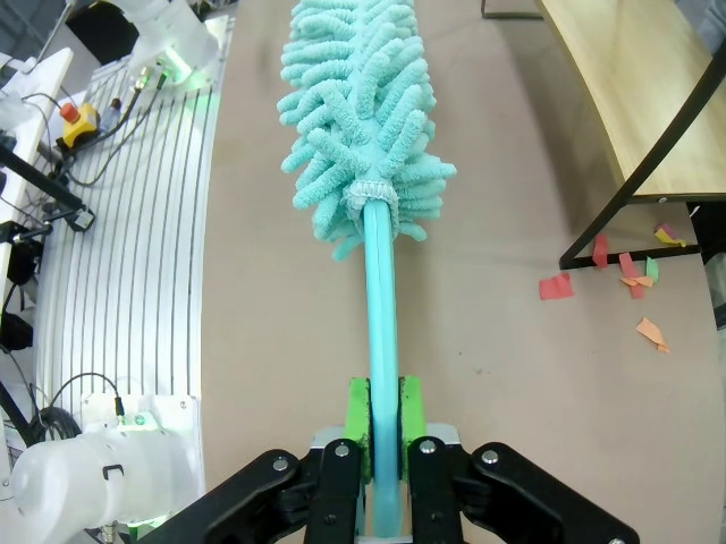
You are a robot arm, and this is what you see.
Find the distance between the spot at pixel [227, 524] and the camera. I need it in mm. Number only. 81
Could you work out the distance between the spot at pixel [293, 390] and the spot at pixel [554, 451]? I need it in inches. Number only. 10.7
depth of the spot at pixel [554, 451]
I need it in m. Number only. 0.349
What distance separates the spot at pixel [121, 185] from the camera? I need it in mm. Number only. 689
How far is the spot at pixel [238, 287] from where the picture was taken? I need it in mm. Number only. 444
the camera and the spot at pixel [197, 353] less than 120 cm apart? Yep
